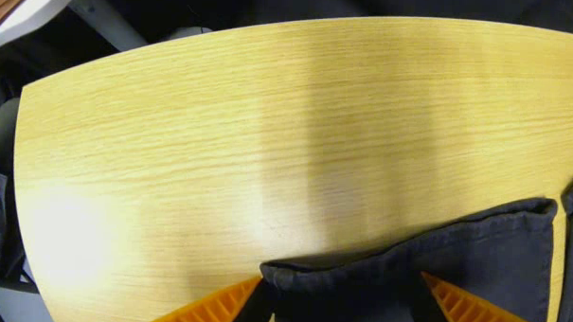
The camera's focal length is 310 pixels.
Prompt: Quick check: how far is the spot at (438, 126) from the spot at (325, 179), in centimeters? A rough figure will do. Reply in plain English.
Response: distance from the spot at (438, 126) to the spot at (325, 179) is roughly 8cm

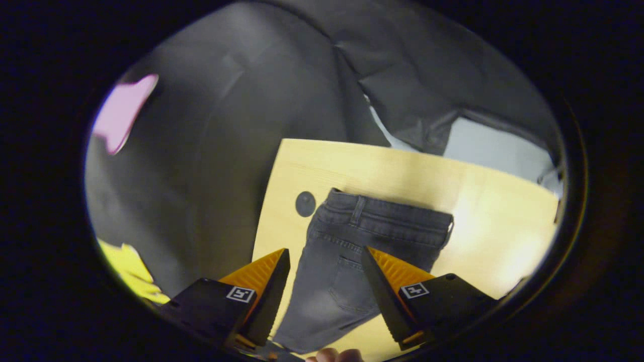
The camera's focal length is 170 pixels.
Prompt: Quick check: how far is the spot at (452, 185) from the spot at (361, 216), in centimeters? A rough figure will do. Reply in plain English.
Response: distance from the spot at (452, 185) to the spot at (361, 216) is roughly 16cm

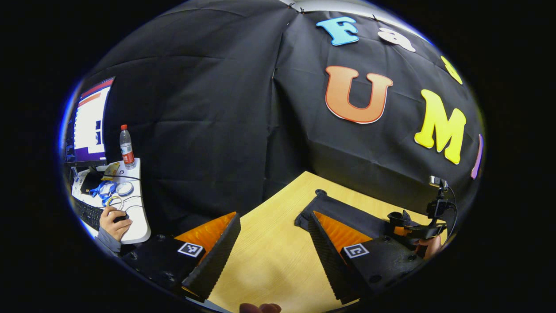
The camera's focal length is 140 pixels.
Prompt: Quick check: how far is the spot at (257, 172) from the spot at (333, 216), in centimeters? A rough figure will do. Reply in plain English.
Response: distance from the spot at (257, 172) to the spot at (333, 216) is roughly 56cm

